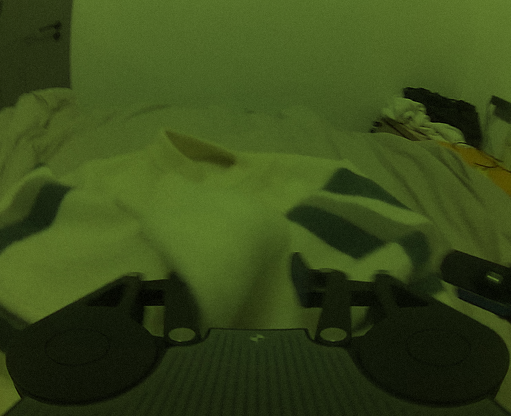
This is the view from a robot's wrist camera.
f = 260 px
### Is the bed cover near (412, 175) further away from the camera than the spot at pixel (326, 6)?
No.

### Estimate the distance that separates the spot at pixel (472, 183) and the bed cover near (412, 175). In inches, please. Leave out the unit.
5.3

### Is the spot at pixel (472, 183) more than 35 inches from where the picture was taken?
No.

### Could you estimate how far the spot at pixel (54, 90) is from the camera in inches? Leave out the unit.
25.0

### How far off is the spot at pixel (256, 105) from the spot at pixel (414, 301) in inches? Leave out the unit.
43.2

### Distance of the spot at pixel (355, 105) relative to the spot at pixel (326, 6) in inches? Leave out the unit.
17.7

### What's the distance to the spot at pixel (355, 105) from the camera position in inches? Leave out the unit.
39.1

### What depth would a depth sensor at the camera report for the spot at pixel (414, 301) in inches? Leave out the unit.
3.0

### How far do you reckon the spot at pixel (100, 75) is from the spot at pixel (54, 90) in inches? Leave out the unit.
20.1

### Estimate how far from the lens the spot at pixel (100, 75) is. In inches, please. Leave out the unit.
41.3

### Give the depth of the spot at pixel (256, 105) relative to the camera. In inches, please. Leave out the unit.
41.8

